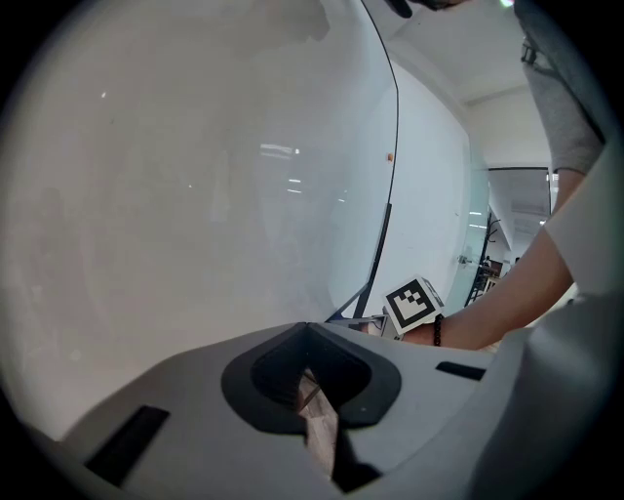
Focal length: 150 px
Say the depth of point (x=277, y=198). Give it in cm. 12.1 cm.
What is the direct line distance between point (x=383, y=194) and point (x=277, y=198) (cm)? 42.3 cm.
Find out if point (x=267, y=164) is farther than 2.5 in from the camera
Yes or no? Yes.
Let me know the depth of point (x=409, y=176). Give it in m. 0.798 m.
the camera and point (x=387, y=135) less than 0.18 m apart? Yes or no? No.
